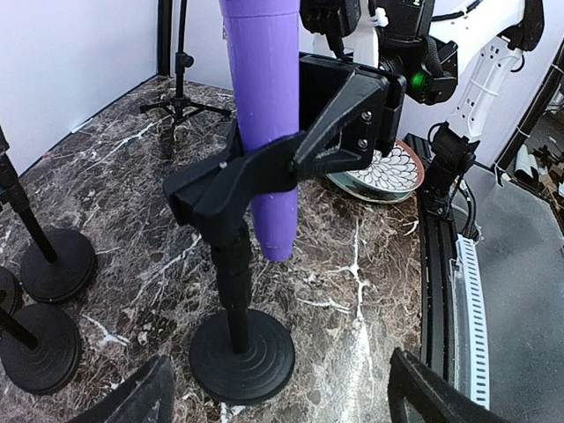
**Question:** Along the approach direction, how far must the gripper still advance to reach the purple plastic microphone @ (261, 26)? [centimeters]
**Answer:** Around 7.2 cm forward.

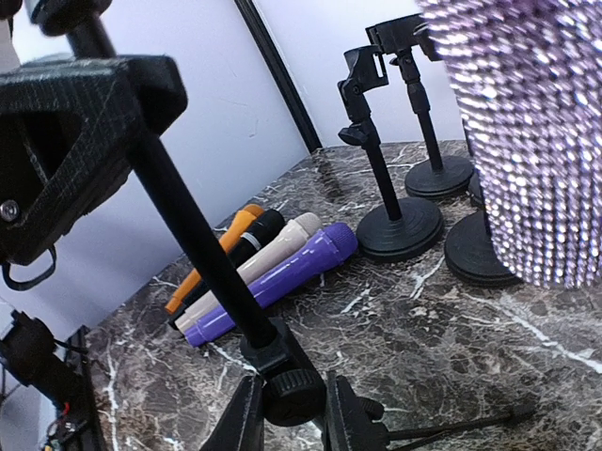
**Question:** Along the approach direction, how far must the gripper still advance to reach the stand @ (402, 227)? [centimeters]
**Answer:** Around 25.9 cm forward.

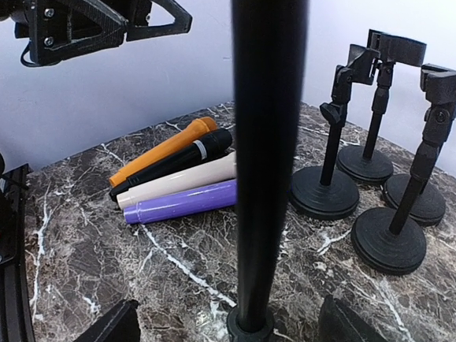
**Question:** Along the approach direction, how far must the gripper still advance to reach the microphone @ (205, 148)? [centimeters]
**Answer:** Around 37.1 cm forward.

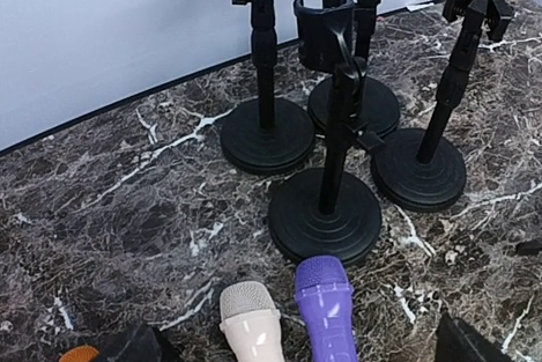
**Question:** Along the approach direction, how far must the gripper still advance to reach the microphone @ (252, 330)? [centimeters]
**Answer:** Around 12.8 cm forward.

